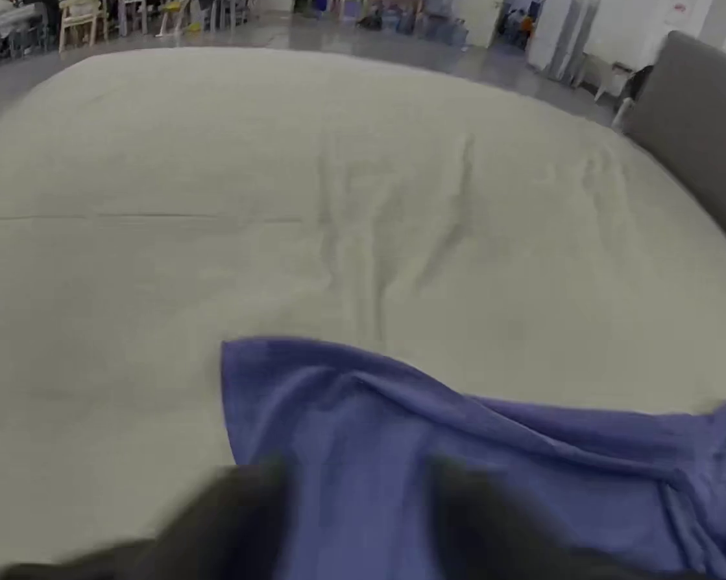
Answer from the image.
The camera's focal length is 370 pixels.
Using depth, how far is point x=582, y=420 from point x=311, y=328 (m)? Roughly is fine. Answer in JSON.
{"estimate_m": 0.24}
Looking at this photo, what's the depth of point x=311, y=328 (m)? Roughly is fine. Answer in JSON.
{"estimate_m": 0.29}
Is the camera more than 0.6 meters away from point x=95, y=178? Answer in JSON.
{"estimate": false}
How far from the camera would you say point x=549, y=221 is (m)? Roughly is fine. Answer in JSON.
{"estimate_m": 0.48}
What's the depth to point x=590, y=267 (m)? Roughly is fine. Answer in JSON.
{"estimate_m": 0.42}
